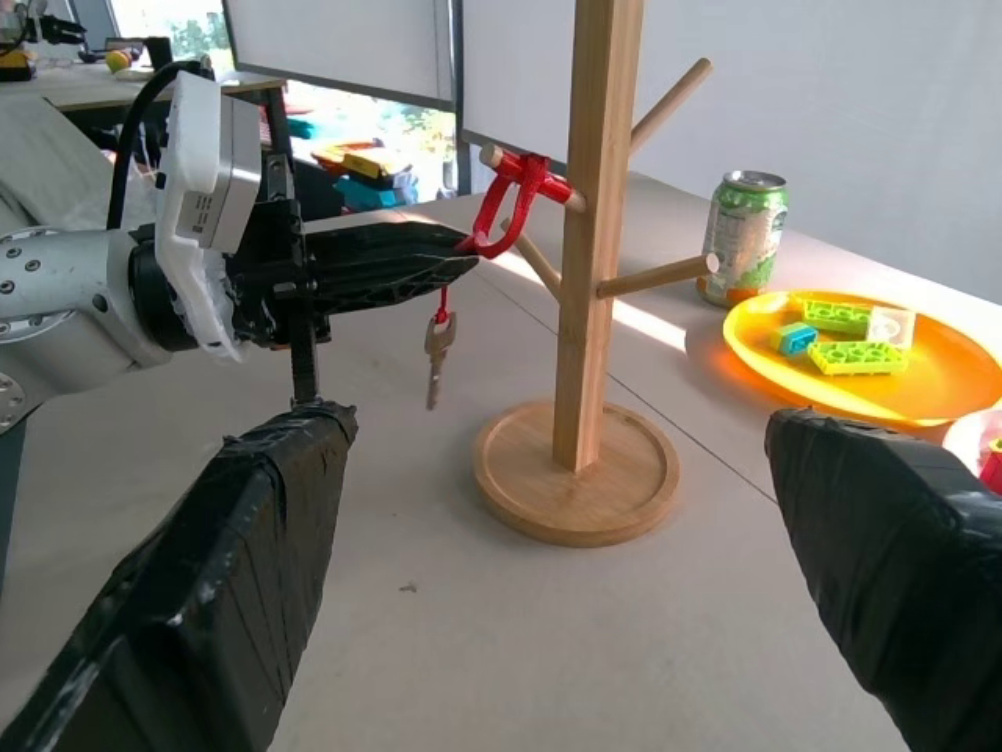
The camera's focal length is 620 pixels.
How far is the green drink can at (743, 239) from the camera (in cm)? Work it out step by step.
Physical span: about 6.1 cm
Endpoints: (707, 232), (777, 246)
Span in the image = sqrt((777 - 707)^2 + (246 - 232)^2) = 71 px
Depth = focal length * physical span / span in the image = 620 * 6.1 / 71 = 53.3 cm
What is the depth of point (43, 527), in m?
0.34
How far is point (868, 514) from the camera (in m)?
0.07
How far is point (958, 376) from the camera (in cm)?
45.5
